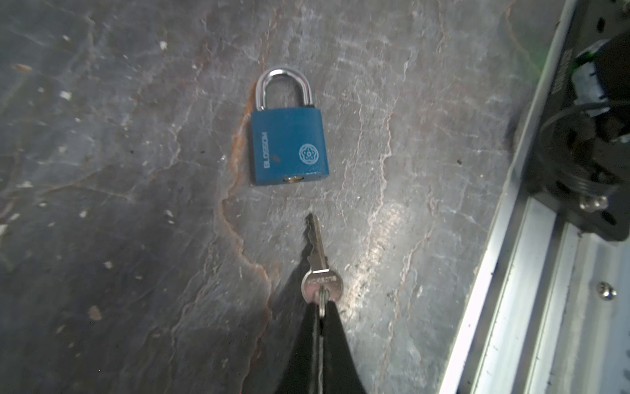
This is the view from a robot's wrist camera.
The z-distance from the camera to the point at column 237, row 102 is 0.126 m.
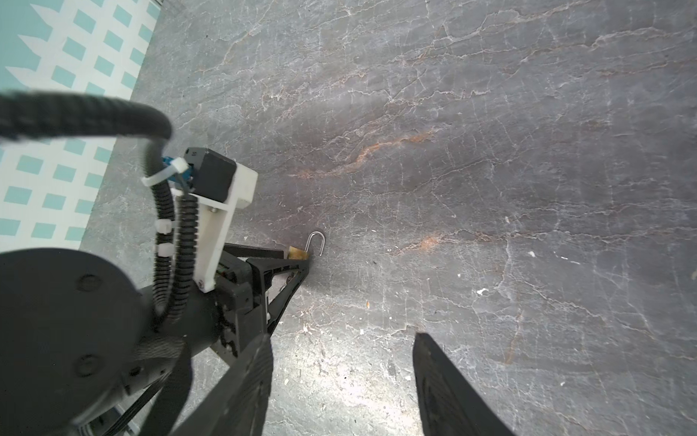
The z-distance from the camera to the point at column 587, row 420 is 0.178 m.
